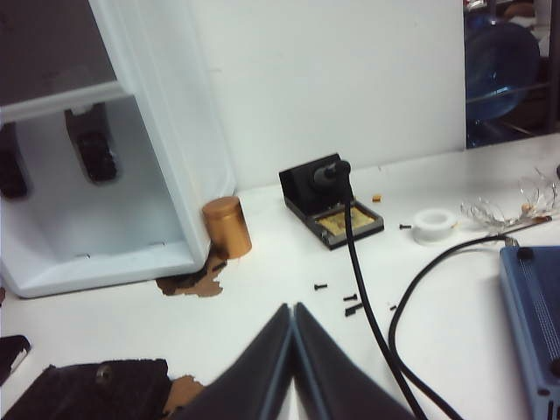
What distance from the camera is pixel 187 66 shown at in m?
0.479

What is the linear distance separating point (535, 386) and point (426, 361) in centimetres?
8.0

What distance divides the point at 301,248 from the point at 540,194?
10.35 inches

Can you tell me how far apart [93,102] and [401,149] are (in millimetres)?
456

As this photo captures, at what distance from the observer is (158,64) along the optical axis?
0.395 meters

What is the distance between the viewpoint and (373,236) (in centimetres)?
42.4

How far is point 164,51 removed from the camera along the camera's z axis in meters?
0.412

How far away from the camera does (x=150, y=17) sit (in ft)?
1.281

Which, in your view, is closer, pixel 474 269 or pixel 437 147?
pixel 474 269

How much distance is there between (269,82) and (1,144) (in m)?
0.351

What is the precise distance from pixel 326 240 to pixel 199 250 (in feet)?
0.447

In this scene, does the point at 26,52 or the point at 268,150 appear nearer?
the point at 26,52

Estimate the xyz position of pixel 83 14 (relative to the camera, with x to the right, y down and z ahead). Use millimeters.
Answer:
(-166, -160, 329)

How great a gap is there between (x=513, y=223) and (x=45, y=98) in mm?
468

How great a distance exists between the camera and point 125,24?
339mm

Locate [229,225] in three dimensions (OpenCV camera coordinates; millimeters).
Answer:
(-60, 18, 434)

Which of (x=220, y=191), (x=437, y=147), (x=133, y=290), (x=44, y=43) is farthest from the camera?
(x=437, y=147)

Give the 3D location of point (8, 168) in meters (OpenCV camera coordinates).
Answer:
(-0.298, -0.044, 0.430)

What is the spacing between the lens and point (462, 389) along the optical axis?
26.1 cm

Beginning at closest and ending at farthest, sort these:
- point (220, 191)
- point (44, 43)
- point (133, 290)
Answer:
point (44, 43)
point (133, 290)
point (220, 191)

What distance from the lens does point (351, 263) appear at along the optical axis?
0.391 metres

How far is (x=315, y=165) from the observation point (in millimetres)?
503

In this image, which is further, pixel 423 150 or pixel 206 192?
pixel 423 150
